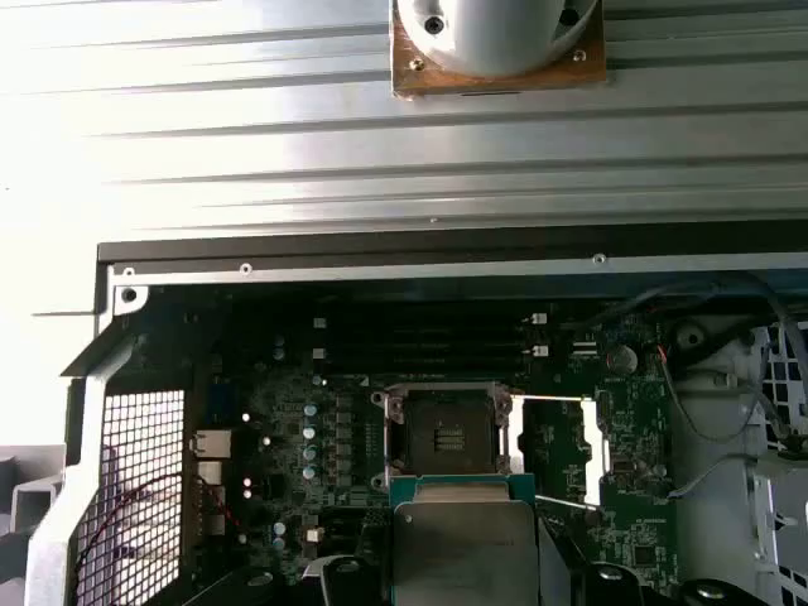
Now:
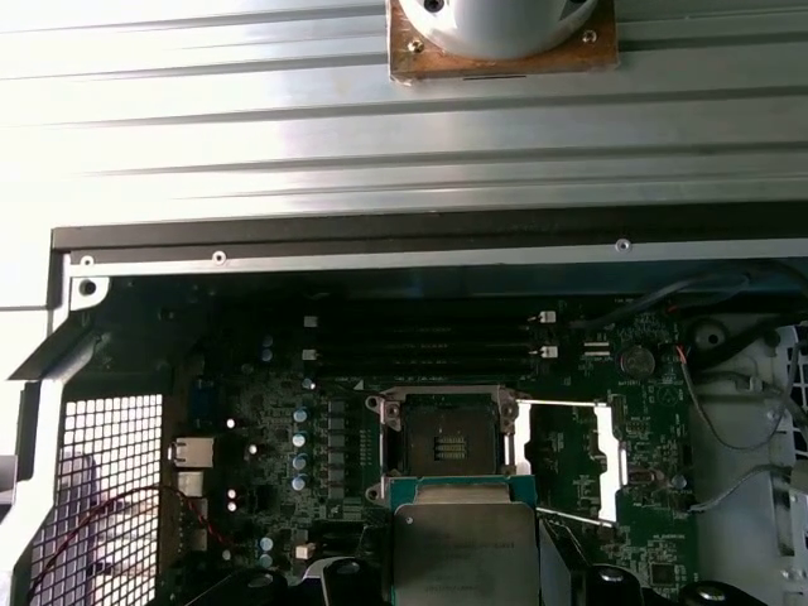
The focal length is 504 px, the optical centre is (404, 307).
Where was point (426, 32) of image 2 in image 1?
[426, 51]
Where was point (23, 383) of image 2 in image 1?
[70, 379]
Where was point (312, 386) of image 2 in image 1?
[322, 383]
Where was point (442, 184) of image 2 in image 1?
[442, 194]
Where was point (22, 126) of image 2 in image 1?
[46, 138]
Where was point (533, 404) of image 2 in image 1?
[525, 399]
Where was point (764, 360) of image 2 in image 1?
[740, 358]
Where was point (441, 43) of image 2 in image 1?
[441, 61]
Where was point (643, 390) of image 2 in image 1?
[627, 386]
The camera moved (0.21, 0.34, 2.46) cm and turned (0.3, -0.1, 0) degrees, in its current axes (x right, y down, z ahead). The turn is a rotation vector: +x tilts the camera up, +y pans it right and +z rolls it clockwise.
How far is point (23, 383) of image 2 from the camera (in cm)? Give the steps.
Same point in image 1: (70, 379)
Lens distortion: small
With the camera's turn undone = (70, 379) rotated by (-0.3, 0.1, 0) degrees = (71, 382)
Disparity in x = 71 - 23 = 48 px
Pixels from centre = 71 - 404 = -333 px
Depth = (focal length * move right - pixels from centre * move ahead) / disparity = (504 * 0.21 - (-333) * 2.46) / 48 = (105.84 - (-819.18)) / 48 = 925.02 / 48 = 19.3 cm
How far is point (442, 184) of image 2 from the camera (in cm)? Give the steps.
Same point in image 1: (442, 194)
Lens distortion: small
With the camera's turn undone = (442, 194) rotated by (-0.3, 0.1, 0) degrees = (443, 197)
Disparity in y = 197 - 184 = 13 px
Pixels from centre = 197 - 307 = -110 px
Depth = (focal length * move down - pixels from centre * move ahead) / disparity = (504 * 0.34 - (-110) * 2.46) / 13 = (171.36 - (-270.6)) / 13 = 441.96 / 13 = 34.0 cm
